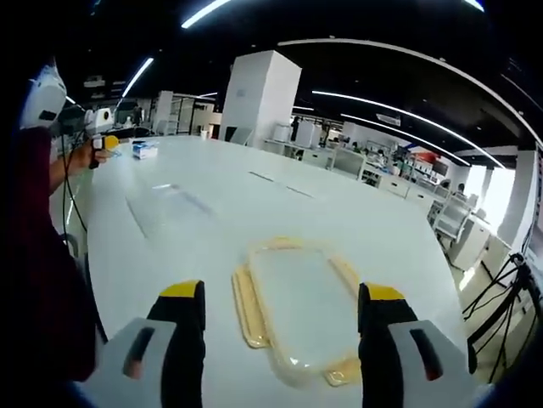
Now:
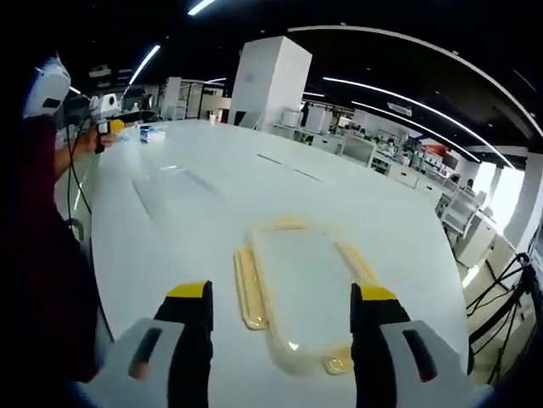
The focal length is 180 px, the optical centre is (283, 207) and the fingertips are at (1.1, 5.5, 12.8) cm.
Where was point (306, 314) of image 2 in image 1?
[305, 330]
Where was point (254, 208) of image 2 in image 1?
[249, 228]
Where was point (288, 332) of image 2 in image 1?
[288, 348]
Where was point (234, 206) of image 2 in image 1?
[229, 226]
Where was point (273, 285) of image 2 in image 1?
[272, 304]
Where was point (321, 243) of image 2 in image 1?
[315, 261]
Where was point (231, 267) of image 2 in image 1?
[229, 288]
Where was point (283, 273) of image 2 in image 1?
[281, 292]
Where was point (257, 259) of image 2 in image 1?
[255, 280]
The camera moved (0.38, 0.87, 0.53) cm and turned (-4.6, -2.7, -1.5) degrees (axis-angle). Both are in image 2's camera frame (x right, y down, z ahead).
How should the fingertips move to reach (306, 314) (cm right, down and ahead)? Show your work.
Same point in image 1: (305, 330)
Lens distortion: too large to triangulate
Depth by eye ≈ 16.2 cm
Right of the camera ≈ 2.4 cm
Down from the camera ≈ 11.0 cm
From the fingertips = (right, down, depth) - fingertips = (2.4, 11.0, 16.2) - (1.1, 5.5, 12.8) = (1.3, 5.5, 3.4) cm
If I closed now, would that point be between the fingertips? no
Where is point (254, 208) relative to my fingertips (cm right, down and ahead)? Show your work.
Same point in image 1: (249, 228)
Lens distortion: small
Without the rotation = (249, 228) rotated by (4.6, 2.7, 1.5) degrees = (258, 213)
Disparity in y = 213 - 208 = 5 px, too small to triangulate
Depth by eye ≈ 32.3 cm
Right of the camera = (x - centre x) * depth / focal length = (254 - 283) * 32.3 / 180 = -5.2 cm
Down from the camera = (y - centre y) * depth / focal length = (208 - 207) * 32.3 / 180 = 0.2 cm
From the fingertips = (right, down, depth) - fingertips = (-5.2, 0.2, 32.3) - (1.1, 5.5, 12.8) = (-6.3, -5.3, 19.5) cm
If I closed now, would that point be between the fingertips? no
